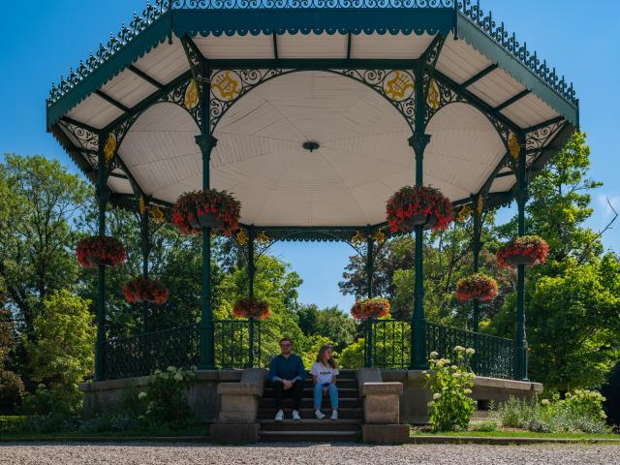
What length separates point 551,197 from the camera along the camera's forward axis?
98.0 ft

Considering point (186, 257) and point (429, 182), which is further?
point (186, 257)

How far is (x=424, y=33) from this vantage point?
39.6 feet

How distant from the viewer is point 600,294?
23.3 metres

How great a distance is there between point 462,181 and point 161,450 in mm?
11882

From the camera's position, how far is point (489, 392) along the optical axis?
13.9 metres

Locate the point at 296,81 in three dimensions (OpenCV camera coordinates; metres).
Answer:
(-0.24, -2.76, 14.23)

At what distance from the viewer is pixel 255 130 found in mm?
16781

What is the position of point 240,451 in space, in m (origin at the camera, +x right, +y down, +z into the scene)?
(-0.82, 2.61, 9.22)

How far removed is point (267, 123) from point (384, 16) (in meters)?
5.10

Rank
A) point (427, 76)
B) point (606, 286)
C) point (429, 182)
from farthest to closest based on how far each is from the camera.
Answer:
point (606, 286) → point (429, 182) → point (427, 76)

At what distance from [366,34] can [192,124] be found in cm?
553

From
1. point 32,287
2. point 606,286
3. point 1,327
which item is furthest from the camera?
point 32,287

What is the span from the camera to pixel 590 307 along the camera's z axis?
23.3m

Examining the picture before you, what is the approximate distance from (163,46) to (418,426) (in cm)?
733

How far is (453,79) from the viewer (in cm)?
1420

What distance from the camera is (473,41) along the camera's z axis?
12148 millimetres

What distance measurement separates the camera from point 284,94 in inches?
583

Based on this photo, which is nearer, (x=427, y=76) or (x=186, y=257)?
(x=427, y=76)

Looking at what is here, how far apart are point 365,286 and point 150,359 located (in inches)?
1418

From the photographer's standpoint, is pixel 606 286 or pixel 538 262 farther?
pixel 606 286

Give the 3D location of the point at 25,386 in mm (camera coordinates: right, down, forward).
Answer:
(-12542, 6773, 34250)

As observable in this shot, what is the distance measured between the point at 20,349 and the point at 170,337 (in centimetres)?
2438
